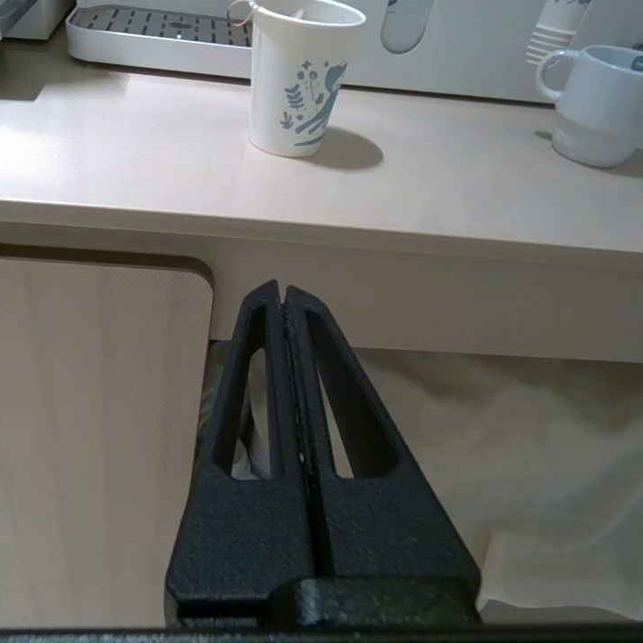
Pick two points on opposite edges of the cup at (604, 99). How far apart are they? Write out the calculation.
Actual size ≈ 9.8 cm
Edge pixels: (587, 164), (619, 46)
Apparent size = √((619 − 587)² + (164 − 46)²) = 122 px
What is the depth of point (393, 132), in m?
0.469
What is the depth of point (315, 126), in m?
0.399
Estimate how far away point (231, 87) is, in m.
0.500
